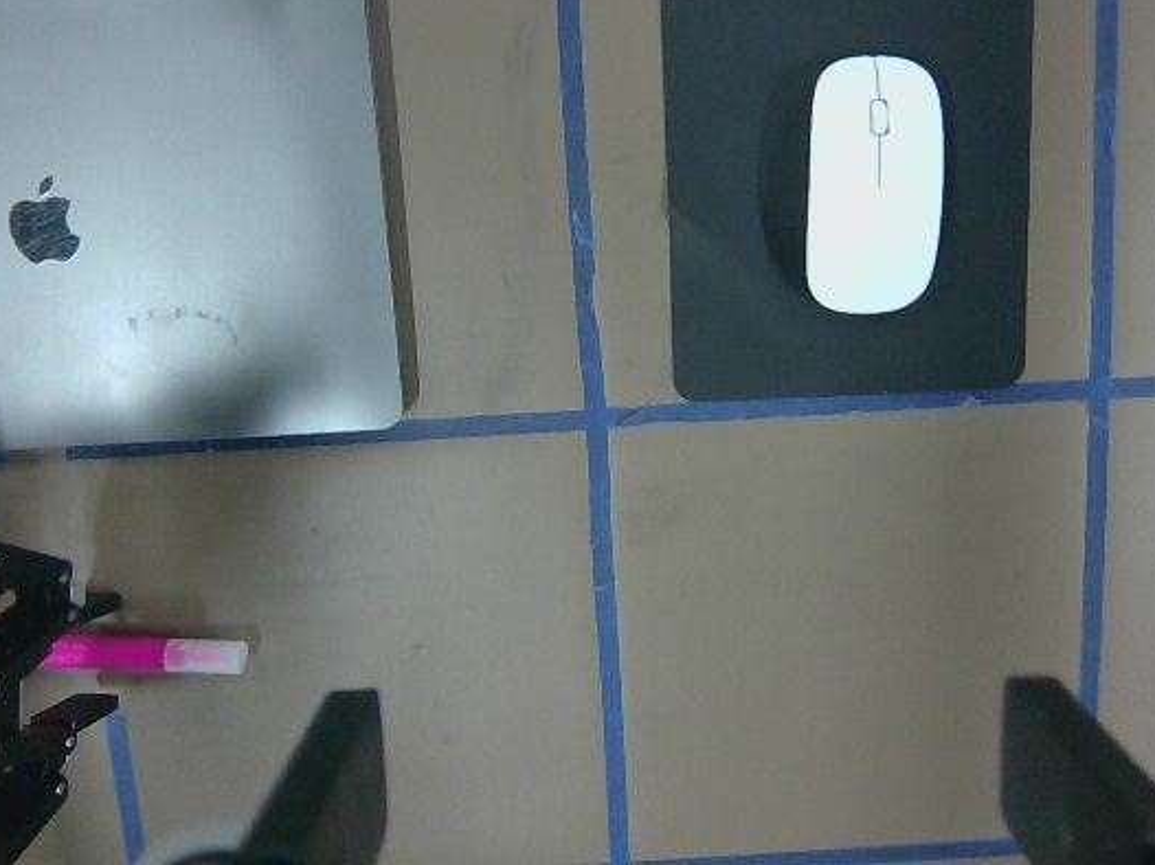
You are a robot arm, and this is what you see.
<question>If this image were rotated a full 360 degrees, on which side of the notebook would the mouse be, left or right? Return JSON.</question>
<answer>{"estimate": "right"}</answer>
<question>If the notebook were nudged slightly to the right from the camera's view, would the notebook and the mouse end up further apart or closer together? Return JSON.</question>
<answer>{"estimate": "closer together"}</answer>
